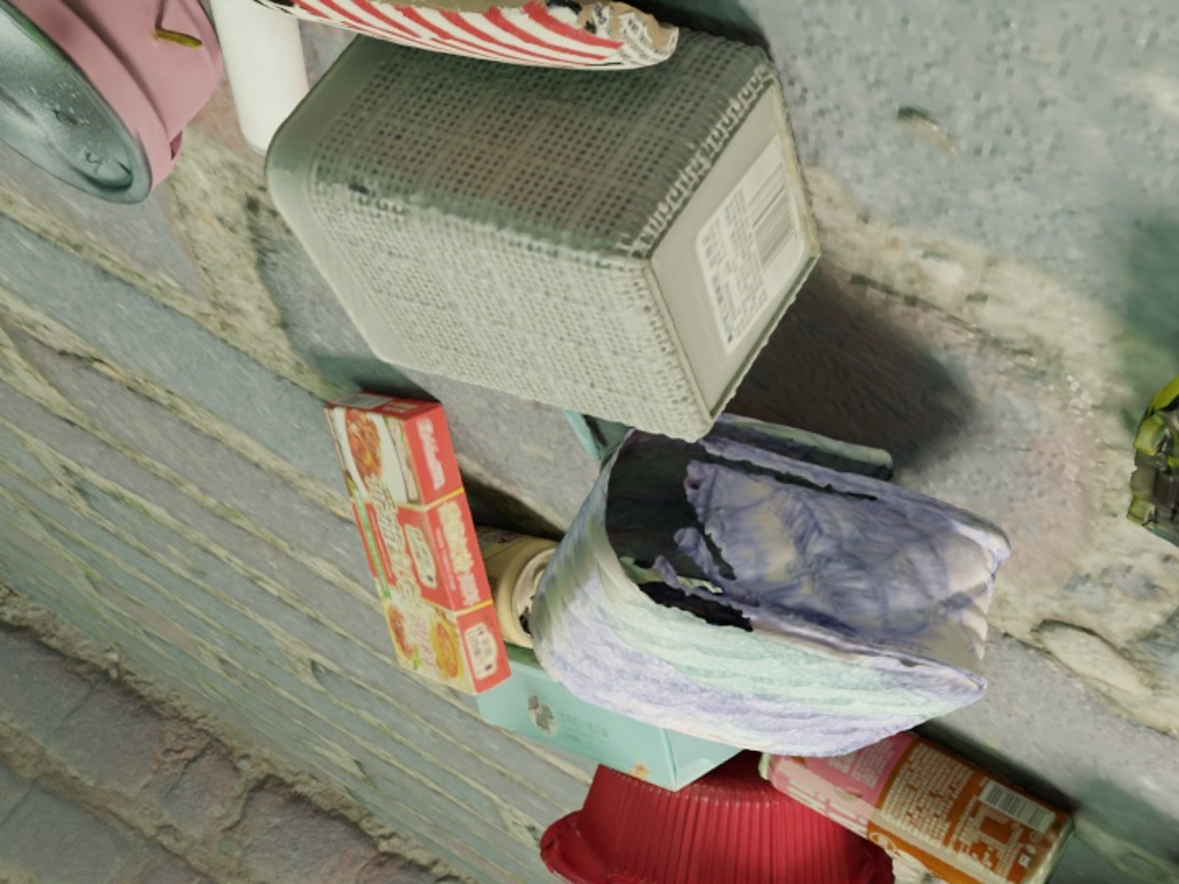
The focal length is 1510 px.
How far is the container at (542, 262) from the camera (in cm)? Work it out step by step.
Edges: (283, 220), (815, 224)
Actual size ≈ 14.7 cm
Apparent size = √((815 − 283)² + (224 − 220)²) = 532 px
Distance from the camera = focal length × actual size / apparent size = 1510 × 14.7 / 532 = 41.7 cm
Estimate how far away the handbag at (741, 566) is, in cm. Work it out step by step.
Edges: (542, 575), (985, 683)
Actual size ≈ 15.8 cm
Apparent size = √((985 − 542)² + (683 − 575)²) = 456 px
Distance from the camera = focal length × actual size / apparent size = 1510 × 15.8 / 456 = 52.3 cm
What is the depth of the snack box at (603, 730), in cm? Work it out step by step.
Edges: (506, 648), (733, 757)
Actual size ≈ 13.5 cm
Apparent size = √((733 − 506)² + (757 − 648)²) = 252 px
Distance from the camera = focal length × actual size / apparent size = 1510 × 13.5 / 252 = 80.9 cm
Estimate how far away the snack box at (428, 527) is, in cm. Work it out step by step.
Edges: (378, 395), (457, 690)
Actual size ≈ 15.7 cm
Apparent size = √((457 − 378)² + (690 − 395)²) = 305 px
Distance from the camera = focal length × actual size / apparent size = 1510 × 15.7 / 305 = 77.7 cm
